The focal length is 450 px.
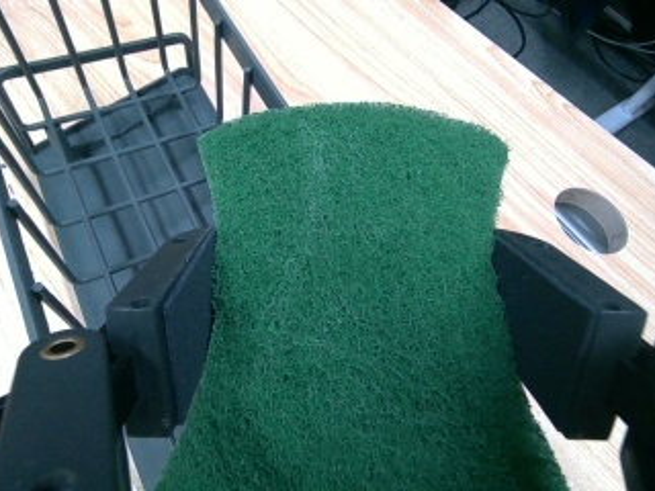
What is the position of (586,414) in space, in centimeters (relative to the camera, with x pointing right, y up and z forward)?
(4.2, -2.7, 7.2)

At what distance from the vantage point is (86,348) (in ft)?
0.209

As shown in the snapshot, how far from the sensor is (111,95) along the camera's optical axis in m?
0.267

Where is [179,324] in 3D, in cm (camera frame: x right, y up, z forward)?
(-2.5, -1.3, 7.3)

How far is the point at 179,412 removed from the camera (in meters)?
0.073

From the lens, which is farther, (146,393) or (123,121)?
(123,121)

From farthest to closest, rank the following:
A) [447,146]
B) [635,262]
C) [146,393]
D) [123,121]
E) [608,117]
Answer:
1. [608,117]
2. [635,262]
3. [123,121]
4. [447,146]
5. [146,393]

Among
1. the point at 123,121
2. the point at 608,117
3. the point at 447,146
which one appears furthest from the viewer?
the point at 608,117

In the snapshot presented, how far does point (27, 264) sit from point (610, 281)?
0.291 metres

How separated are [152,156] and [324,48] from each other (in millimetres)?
172

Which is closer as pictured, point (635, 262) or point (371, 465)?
point (371, 465)

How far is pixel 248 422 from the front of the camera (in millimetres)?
77

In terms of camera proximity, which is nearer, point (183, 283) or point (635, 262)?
point (183, 283)

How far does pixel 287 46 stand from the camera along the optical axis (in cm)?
31.9

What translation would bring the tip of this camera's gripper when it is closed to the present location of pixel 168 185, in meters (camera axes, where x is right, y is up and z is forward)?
(-0.081, 0.035, 0.095)

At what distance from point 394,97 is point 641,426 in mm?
280

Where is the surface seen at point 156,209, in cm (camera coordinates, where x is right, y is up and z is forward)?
(-7.9, 1.7, 20.3)

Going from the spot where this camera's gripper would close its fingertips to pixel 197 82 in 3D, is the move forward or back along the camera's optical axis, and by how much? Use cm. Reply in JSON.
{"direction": "forward", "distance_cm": 11.2}

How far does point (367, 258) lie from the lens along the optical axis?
0.280 feet

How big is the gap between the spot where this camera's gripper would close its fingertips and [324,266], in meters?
0.029

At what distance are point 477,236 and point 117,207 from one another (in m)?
0.148

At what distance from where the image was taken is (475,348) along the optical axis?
0.274ft

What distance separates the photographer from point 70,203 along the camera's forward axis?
0.210 meters

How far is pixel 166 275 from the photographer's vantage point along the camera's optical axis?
0.251ft

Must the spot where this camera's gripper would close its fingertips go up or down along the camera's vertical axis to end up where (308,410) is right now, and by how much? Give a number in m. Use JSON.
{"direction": "down", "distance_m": 0.022}

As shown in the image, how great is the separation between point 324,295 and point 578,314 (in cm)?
4.2

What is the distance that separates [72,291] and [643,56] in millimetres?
1898
